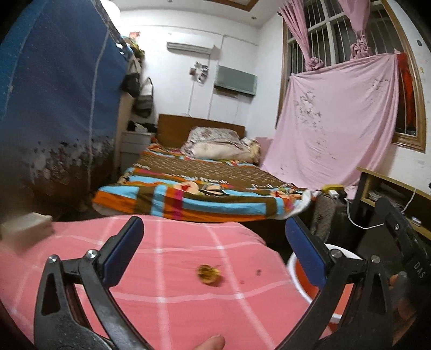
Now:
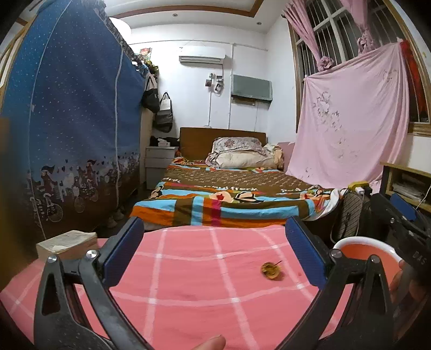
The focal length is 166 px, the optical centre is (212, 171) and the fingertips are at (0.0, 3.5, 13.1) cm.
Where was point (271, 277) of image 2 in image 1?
[206, 281]
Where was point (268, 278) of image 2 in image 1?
[203, 282]
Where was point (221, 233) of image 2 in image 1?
[167, 226]
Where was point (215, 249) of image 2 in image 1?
[156, 242]
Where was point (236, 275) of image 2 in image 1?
[170, 273]
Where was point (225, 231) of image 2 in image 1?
[173, 224]
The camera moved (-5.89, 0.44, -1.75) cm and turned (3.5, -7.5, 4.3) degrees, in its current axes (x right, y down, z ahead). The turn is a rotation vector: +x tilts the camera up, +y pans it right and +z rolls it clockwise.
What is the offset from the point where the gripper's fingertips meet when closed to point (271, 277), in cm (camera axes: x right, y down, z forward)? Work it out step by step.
In image 1: (206, 281)
Lens distortion: too large to triangulate
Depth by eye: about 19.7 cm
Right of the camera: about 8.7 cm
Down from the camera: about 15.5 cm
From the fingertips = (right, down, depth) - fingertips = (8.7, 15.5, 19.7) - (0.0, 3.5, 13.1) = (8.7, 12.0, 6.6) cm
Would closing now pinch that exact spot? no
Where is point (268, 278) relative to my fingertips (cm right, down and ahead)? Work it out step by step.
In image 1: (203, 282)
Lens distortion: too large to triangulate
Depth by eye: about 19.8 cm
Right of the camera: about 8.2 cm
Down from the camera: about 15.8 cm
From the fingertips = (right, down, depth) - fingertips = (8.2, 15.8, 19.8) - (0.0, 3.5, 13.1) = (8.2, 12.3, 6.7) cm
Would closing now pinch that exact spot? no
